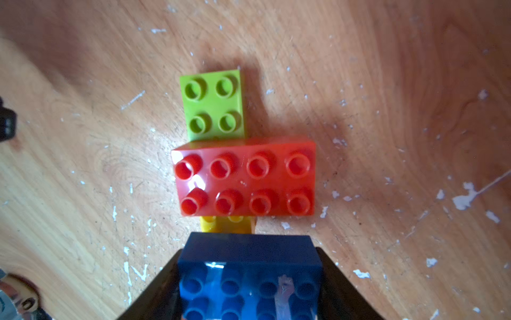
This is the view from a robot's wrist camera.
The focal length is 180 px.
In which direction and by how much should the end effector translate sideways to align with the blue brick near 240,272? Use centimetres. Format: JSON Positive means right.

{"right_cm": -0.4}

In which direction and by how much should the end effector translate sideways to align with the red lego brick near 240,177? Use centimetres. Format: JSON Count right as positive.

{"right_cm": -0.5}

